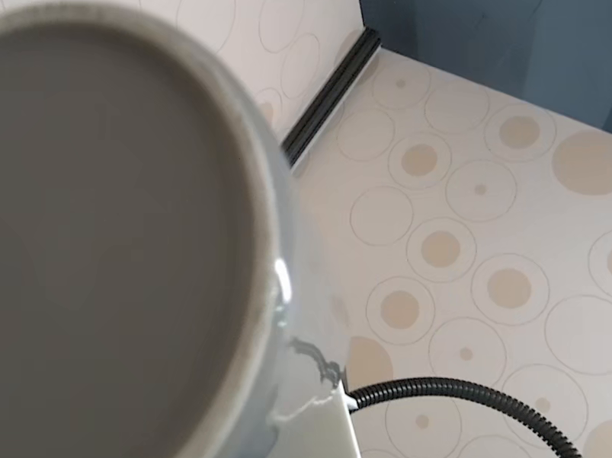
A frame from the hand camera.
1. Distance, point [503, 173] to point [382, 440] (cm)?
I'd say 43.2 centimeters.
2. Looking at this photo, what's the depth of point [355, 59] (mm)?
That's 981 millimeters.
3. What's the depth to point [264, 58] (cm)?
I'd say 80.8 centimeters.
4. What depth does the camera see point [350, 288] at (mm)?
Somewhere near 839 millimeters.
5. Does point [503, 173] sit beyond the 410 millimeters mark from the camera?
Yes
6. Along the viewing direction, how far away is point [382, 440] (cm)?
It's 74.1 centimeters away.
